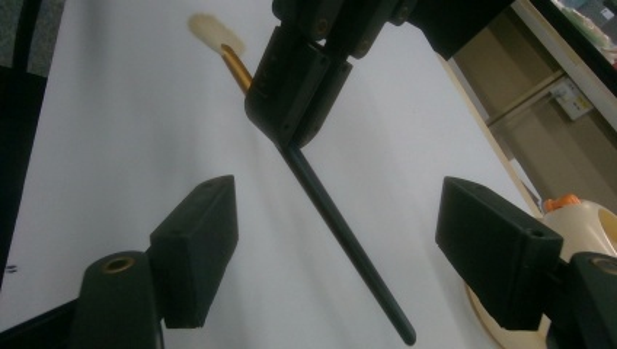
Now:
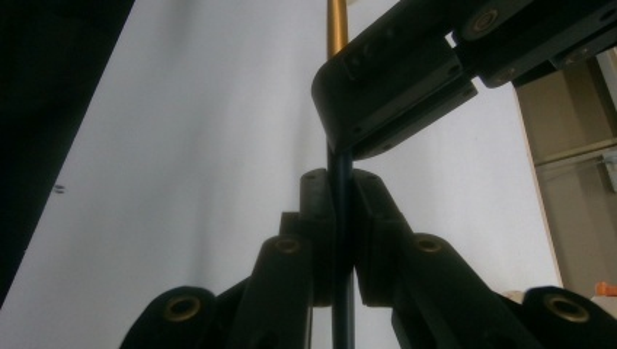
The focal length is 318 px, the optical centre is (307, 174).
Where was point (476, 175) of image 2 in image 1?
[424, 144]
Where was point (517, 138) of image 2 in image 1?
[455, 101]
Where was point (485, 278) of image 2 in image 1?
hidden
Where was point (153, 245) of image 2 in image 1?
hidden
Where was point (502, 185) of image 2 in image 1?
[453, 146]
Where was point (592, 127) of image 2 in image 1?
[532, 69]
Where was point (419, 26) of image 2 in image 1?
moved
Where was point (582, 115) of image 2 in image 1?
[520, 62]
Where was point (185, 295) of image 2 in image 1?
on the gripper
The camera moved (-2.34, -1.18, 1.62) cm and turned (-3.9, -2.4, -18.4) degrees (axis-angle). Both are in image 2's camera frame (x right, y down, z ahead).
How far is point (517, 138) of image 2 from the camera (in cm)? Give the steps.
Match in image 1: (455, 101)
Lens distortion: small
Without the rotation = (455, 101) rotated by (3.9, 2.4, 18.4) degrees = (493, 131)
Parallax in x = 493 - 517 = -24 px
Pixels from centre = 493 - 307 = 186 px
Depth = (focal length * move right - pixels from centre * move ahead) / parallax = (318 * (-2.34) - 186 * 1.62) / (-24) = (-744.12 - 301.32) / (-24) = -1045.44 / (-24) = 43.6 cm
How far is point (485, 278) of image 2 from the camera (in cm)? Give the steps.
Match in image 1: hidden, so can't triangulate
Depth by eye ~ 27.7 cm
